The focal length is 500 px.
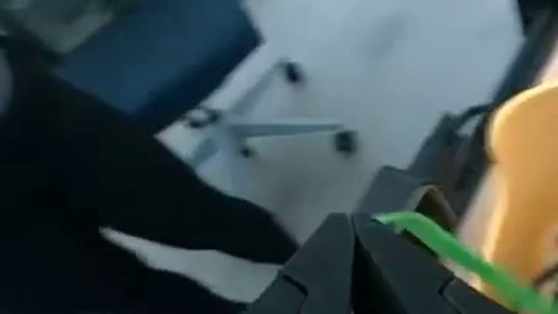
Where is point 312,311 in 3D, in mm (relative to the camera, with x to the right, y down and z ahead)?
(4, 20, 64)

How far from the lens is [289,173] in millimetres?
1385

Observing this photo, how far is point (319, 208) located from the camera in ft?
4.171

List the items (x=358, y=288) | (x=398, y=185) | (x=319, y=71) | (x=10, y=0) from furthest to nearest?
(x=319, y=71) → (x=10, y=0) → (x=398, y=185) → (x=358, y=288)

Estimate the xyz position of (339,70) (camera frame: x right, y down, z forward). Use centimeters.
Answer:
(18.6, -26.5, 150.2)

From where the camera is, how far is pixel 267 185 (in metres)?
1.400

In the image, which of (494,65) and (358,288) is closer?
(358,288)

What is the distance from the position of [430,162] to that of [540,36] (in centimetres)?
11.9

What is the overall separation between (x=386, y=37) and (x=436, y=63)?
21.1 cm

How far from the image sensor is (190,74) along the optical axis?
1.017 metres

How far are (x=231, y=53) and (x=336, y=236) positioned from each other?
0.965 m

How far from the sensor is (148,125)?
1044 mm

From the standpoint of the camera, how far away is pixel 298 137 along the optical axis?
144.0 cm

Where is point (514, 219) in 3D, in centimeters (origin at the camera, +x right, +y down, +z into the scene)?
(8.9, 2.3, 18.4)

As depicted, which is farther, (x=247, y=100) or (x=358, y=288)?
(x=247, y=100)

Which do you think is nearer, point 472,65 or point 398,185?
point 398,185

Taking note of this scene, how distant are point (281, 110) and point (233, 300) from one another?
596 mm

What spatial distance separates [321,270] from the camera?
7.6 centimetres

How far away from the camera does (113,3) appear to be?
126.5 centimetres

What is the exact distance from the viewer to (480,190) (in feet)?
0.766

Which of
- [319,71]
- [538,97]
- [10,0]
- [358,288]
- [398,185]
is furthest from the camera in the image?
[319,71]

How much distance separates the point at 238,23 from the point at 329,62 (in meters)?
0.591

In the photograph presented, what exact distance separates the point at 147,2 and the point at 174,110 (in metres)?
0.367
